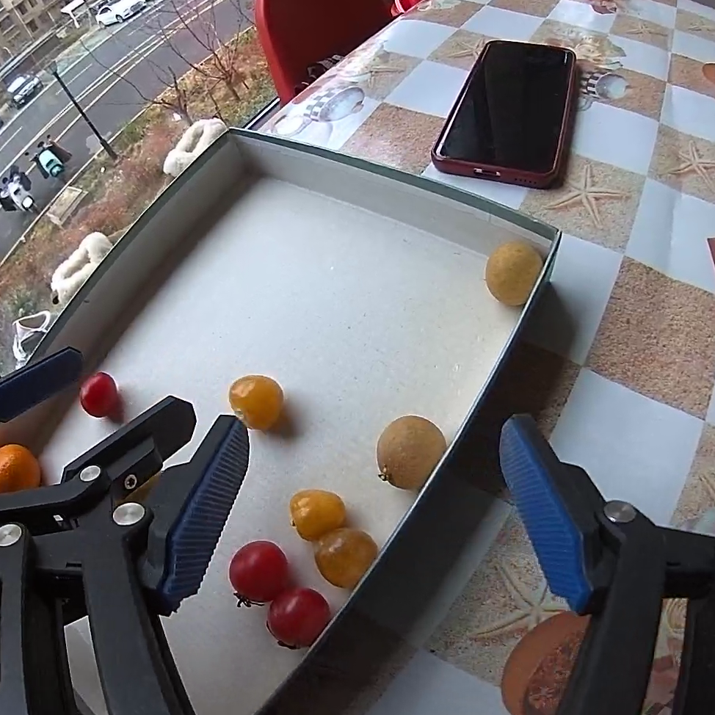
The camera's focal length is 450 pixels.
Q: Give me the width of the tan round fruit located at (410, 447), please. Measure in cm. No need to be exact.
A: 2 centimeters
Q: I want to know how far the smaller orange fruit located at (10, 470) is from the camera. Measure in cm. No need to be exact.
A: 17 centimeters
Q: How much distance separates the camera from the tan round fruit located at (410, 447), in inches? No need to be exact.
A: 6 inches
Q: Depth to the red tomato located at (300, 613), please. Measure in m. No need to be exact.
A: 0.13 meters
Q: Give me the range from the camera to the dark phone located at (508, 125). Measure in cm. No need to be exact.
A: 25 centimeters
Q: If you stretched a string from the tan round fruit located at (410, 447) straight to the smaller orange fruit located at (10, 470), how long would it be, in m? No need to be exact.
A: 0.21 meters
